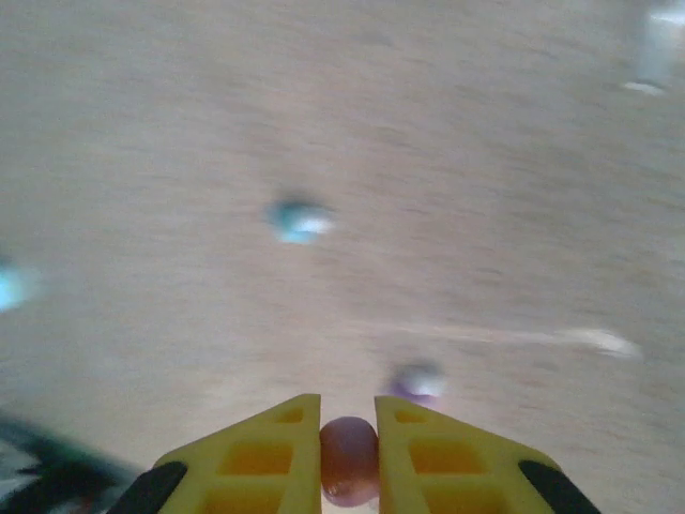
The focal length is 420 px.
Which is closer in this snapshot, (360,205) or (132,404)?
(360,205)

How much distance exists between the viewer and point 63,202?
0.32 metres

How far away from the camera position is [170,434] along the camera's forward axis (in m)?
0.34

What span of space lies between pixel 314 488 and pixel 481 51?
14.3cm

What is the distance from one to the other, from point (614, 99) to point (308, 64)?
115mm

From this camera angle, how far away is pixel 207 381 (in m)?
0.29

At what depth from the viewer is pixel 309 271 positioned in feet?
0.70

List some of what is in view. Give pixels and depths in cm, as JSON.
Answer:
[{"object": "small purple earbud", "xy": [348, 463], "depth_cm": 8.1}]

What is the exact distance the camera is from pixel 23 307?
0.42m

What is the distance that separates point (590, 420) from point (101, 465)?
18.99 inches

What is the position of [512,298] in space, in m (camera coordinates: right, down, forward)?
(0.066, 0.015, 0.165)

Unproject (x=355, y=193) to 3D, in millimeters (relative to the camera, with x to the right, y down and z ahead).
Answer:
(5, -30, 185)

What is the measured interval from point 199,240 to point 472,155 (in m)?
0.17

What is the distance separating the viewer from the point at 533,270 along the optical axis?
0.16 meters

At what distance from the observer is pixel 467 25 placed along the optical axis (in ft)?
0.47

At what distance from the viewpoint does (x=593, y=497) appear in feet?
0.57

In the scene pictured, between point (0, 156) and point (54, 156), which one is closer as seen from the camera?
point (54, 156)

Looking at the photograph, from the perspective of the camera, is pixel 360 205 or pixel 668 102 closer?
pixel 668 102
